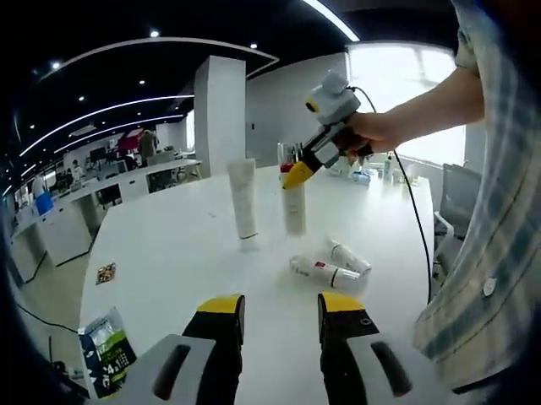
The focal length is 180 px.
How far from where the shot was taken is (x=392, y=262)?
307 mm

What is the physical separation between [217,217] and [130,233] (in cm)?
30.3

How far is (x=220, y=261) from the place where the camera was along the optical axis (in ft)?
1.094

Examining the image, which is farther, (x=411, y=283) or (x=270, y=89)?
(x=270, y=89)

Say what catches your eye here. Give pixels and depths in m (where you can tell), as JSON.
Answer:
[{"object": "green packet", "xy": [106, 351]}, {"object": "white table", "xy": [169, 253], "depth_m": 0.344}, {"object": "white tube", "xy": [244, 199], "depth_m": 0.325}]

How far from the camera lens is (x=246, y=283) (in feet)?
0.914

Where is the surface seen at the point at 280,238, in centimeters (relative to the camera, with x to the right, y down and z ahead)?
(0.4, 5.8, 41.4)

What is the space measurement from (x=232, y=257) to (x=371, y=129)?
338 mm

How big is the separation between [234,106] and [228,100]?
0.481 ft

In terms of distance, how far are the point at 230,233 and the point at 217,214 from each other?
13.4 cm

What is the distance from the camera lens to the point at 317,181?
91.4cm

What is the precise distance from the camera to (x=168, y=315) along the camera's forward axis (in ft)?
0.659

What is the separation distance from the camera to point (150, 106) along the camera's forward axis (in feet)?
11.752

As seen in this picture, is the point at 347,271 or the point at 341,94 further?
the point at 347,271

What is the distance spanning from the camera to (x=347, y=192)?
742 mm

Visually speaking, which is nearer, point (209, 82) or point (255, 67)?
point (209, 82)

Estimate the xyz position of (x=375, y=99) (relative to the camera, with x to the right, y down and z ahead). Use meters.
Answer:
(1.312, -1.547, 1.776)

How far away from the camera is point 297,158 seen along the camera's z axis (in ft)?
0.878
